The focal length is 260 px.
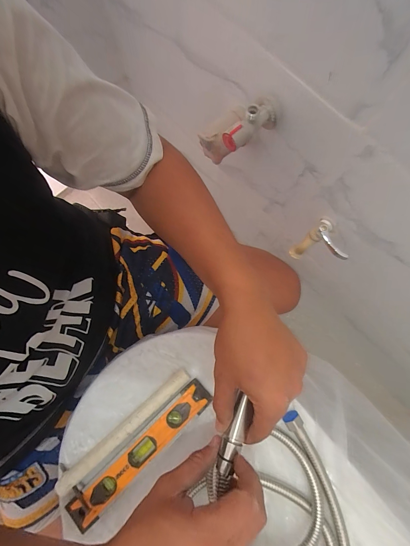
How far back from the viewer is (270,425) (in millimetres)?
238

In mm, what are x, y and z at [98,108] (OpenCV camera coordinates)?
(-101, -156, 249)

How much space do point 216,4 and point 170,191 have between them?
0.824ft

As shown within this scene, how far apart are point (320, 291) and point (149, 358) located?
0.461m

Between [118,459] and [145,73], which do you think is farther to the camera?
[145,73]

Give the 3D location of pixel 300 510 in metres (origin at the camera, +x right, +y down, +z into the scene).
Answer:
(0.120, 0.299, 0.331)

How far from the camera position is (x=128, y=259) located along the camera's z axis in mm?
464

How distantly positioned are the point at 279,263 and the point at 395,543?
1.402 feet

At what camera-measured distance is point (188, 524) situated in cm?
20.7

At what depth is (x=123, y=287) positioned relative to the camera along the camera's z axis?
0.455 metres

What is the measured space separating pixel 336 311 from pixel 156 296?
458 millimetres

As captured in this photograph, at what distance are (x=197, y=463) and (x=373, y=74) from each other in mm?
411

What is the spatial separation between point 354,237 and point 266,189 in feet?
0.644

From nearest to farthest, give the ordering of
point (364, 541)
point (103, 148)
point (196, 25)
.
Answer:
point (103, 148) < point (364, 541) < point (196, 25)

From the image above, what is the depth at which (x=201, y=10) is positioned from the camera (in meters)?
0.366

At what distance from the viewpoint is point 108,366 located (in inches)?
15.27

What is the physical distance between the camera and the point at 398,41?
0.697 feet

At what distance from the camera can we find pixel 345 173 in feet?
1.152

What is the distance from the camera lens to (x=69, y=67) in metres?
0.218

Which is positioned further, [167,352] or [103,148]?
[167,352]

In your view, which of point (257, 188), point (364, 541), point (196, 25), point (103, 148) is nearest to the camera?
point (103, 148)

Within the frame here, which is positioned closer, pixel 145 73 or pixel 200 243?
pixel 200 243

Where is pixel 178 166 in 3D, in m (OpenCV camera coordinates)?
(-0.033, -0.131, 0.324)
